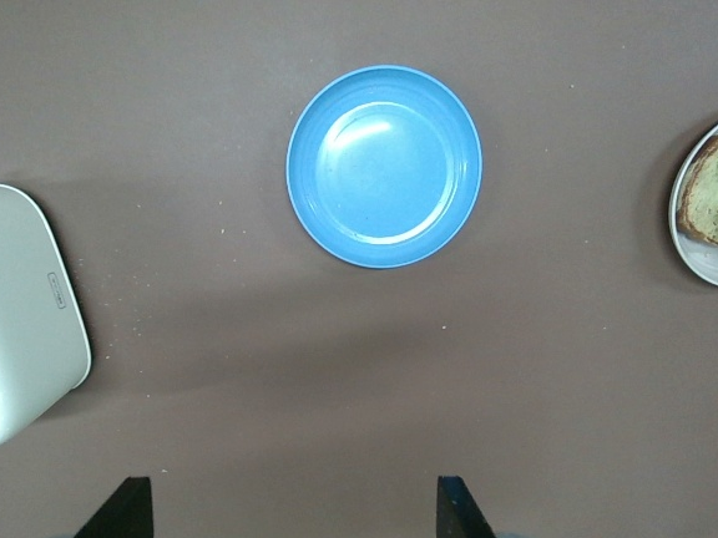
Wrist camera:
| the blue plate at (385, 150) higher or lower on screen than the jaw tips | higher |
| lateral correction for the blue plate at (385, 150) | right |
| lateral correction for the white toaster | left |
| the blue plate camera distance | 0.494 m |
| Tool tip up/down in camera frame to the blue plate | up |
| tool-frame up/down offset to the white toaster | up: 0.015 m |
